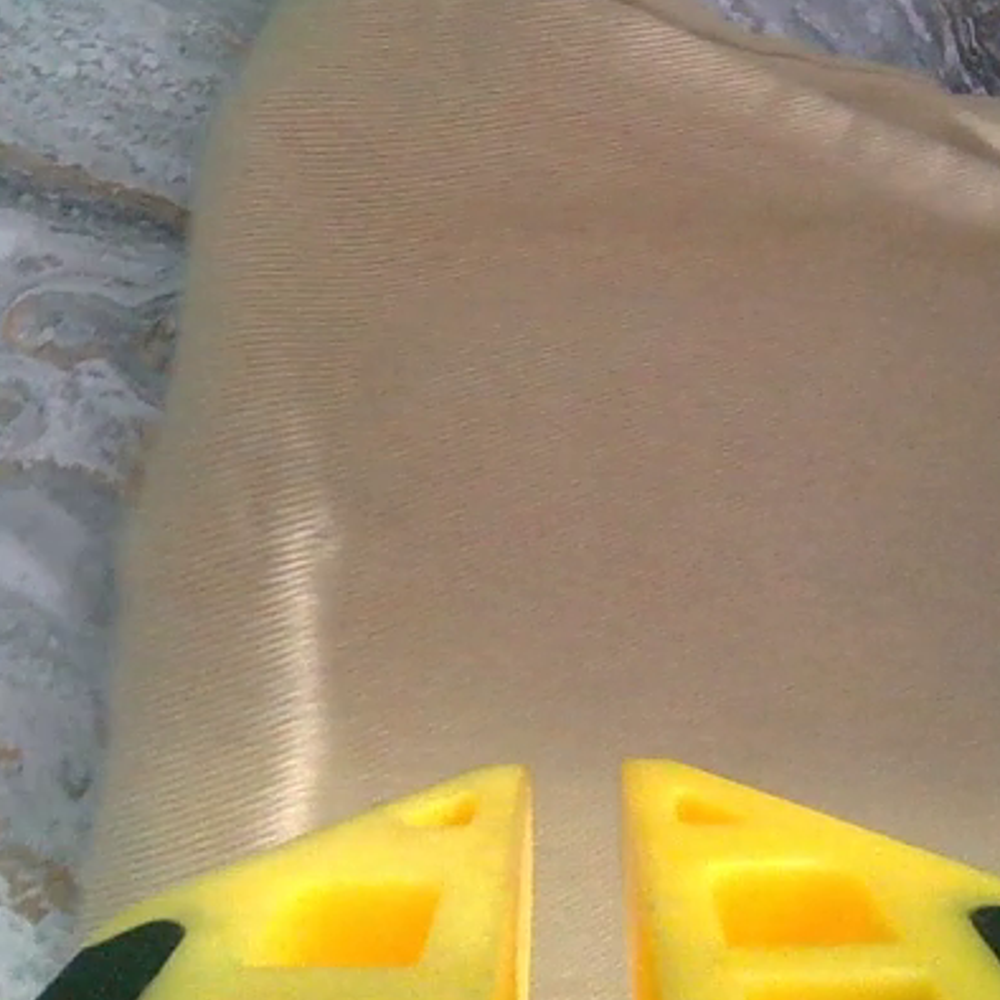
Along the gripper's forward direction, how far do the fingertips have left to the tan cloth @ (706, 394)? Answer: roughly 5.6 inches
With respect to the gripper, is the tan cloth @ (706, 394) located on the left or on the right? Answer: right
